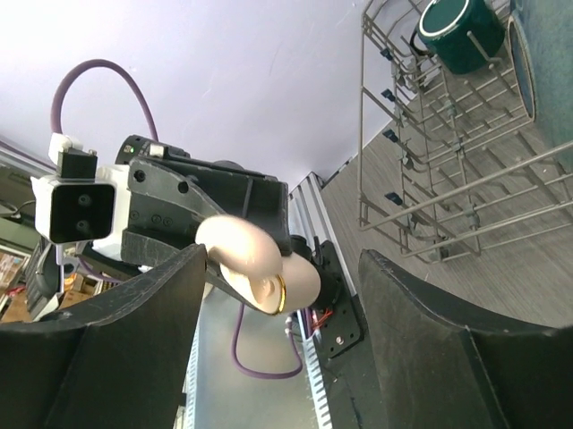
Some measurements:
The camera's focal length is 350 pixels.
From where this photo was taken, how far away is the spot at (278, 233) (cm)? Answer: 18.3
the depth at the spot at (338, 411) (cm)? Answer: 45.9
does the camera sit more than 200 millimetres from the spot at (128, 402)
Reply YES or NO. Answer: NO
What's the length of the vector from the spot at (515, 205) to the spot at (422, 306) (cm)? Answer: 38.8
